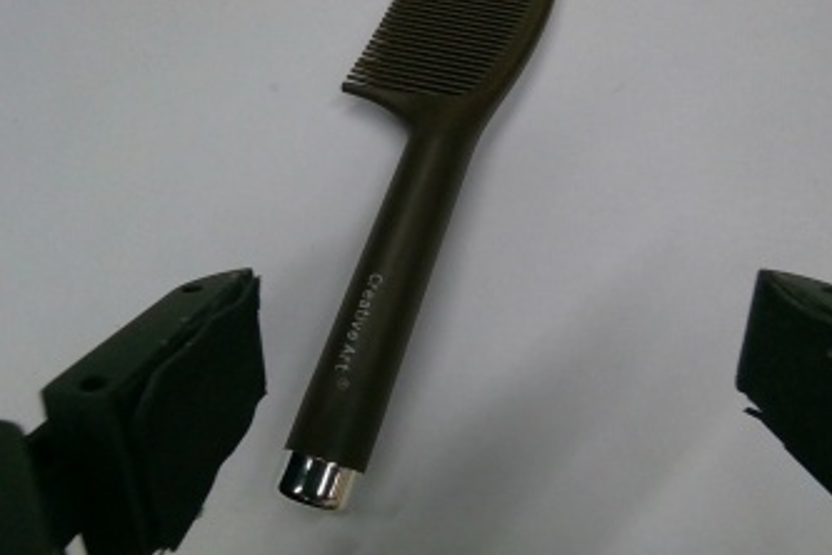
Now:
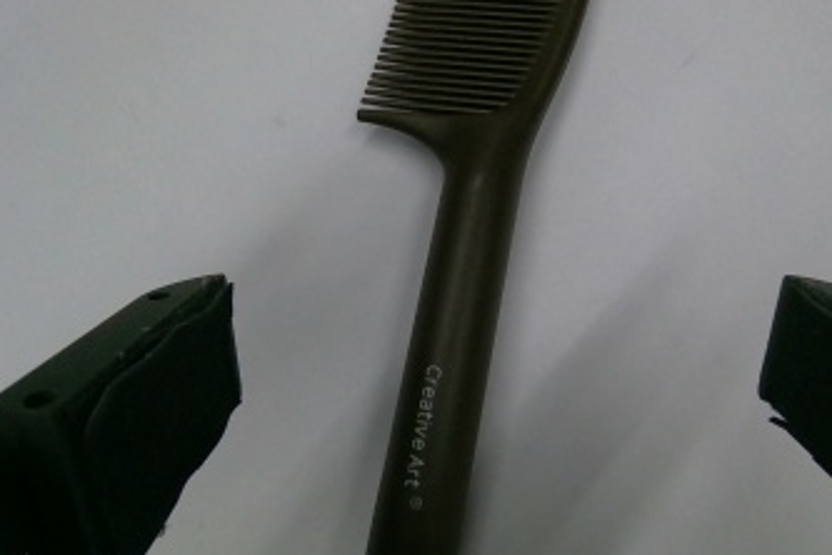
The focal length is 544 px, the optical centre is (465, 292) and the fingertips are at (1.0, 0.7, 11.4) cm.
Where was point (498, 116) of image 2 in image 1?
[460, 97]
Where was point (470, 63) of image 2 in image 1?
[443, 57]
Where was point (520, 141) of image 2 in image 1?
[476, 119]
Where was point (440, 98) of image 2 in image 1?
[414, 82]
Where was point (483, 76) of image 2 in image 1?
[452, 67]
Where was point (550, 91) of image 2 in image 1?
[507, 86]
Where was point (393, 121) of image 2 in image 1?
[372, 94]
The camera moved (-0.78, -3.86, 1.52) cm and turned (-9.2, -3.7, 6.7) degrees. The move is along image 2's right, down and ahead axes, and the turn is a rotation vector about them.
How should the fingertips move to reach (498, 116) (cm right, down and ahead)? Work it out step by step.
In image 1: (460, 97)
Lens distortion: small
With the camera's turn undone = (460, 97) rotated by (9.2, 3.7, -6.7) degrees = (466, -8)
Shift in y = -8 − 116 = -124 px
Pixels from centre = -8 − 292 = -300 px
Depth = (focal length × move down − pixels from centre × move ahead) / shift = (544 × (-3.86) − (-300) × 1.52) / (-124) = (-2099.84 − (-456)) / (-124) = -1643.84 / (-124) = 13.3 cm
Right of the camera = (x − centre x) × depth / focal length = (498 − 465) × 13.3 / 544 = 0.8 cm
Down from the camera = (y − centre y) × depth / focal length = (116 − 292) × 13.3 / 544 = -4.3 cm
Offset = (right, down, depth) − fingertips = (0.8, -4.3, 13.3) − (1.0, 0.7, 11.4) = (-0.2, -5.0, 1.9) cm
Between the fingers? no
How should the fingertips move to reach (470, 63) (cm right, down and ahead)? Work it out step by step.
In image 1: (443, 57)
Lens distortion: small
With the camera's turn undone = (443, 57) rotated by (9.2, 3.7, -6.7) degrees = (443, -52)
Shift in y = -52 − 63 = -115 px
Pixels from centre = -52 − 292 = -344 px
Depth = (focal length × move down − pixels from centre × move ahead) / shift = (544 × (-3.86) − (-344) × 1.52) / (-115) = (-2099.84 − (-522.88)) / (-115) = -1576.96 / (-115) = 13.7 cm
Right of the camera = (x − centre x) × depth / focal length = (470 − 465) × 13.7 / 544 = 0.1 cm
Down from the camera = (y − centre y) × depth / focal length = (63 − 292) × 13.7 / 544 = -5.8 cm
Offset = (right, down, depth) − fingertips = (0.1, -5.8, 13.7) − (1.0, 0.7, 11.4) = (-0.9, -6.5, 2.3) cm
Between the fingers? no
